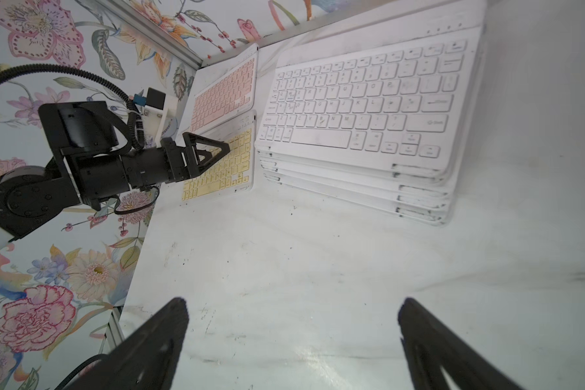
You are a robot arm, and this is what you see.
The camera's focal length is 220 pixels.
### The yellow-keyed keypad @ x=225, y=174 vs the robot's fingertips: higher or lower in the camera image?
higher

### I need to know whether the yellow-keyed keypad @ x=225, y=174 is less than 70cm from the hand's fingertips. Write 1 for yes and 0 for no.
1

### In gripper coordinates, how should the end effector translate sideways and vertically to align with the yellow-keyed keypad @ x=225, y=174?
13.4cm left / 8.3cm down

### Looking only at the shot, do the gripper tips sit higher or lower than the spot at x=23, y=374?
higher

